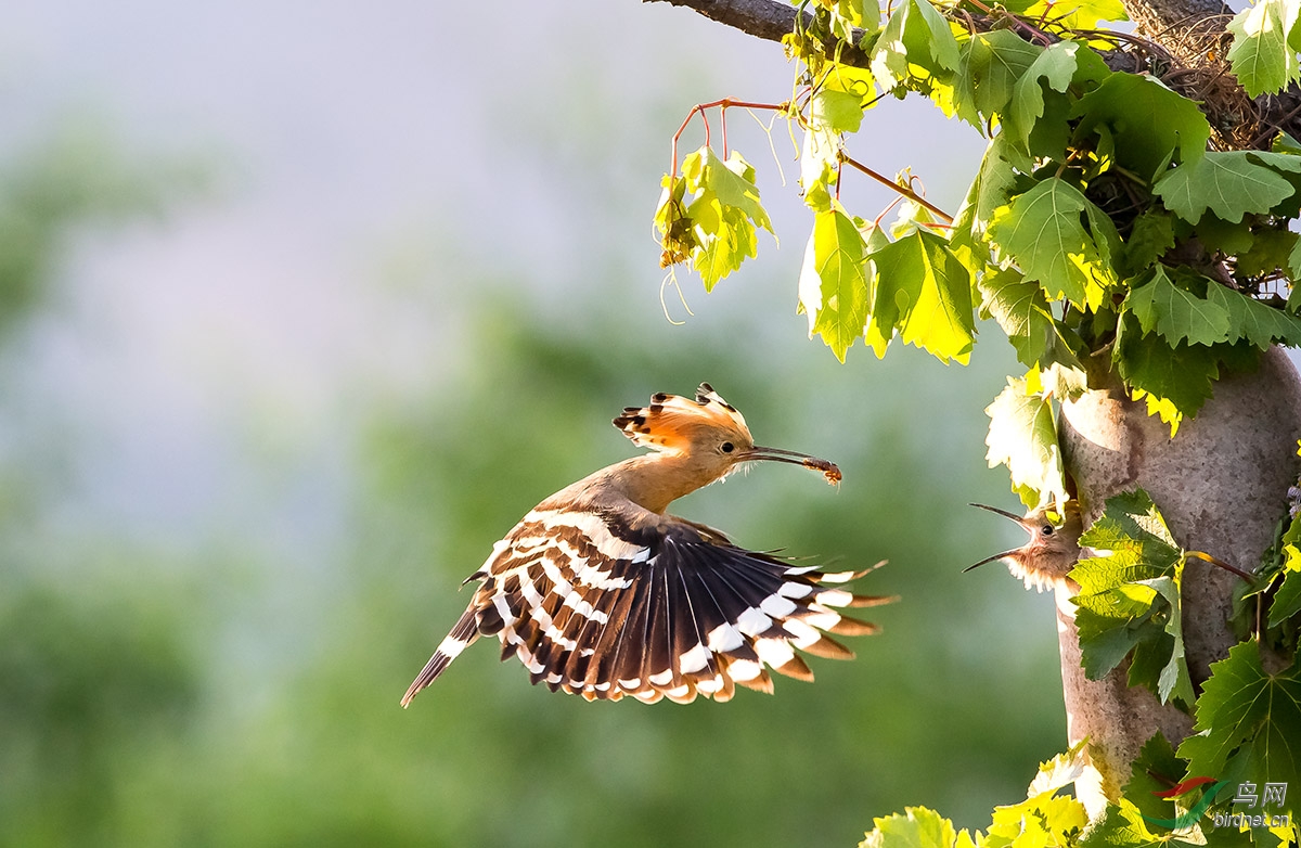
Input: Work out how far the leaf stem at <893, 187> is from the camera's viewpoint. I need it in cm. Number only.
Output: 102.4
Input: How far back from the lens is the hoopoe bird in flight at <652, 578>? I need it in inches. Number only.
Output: 37.8
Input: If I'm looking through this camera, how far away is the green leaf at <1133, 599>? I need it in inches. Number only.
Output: 38.5
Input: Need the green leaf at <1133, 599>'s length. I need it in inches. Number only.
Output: 4.5
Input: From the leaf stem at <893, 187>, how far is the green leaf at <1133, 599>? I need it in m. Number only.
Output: 0.261
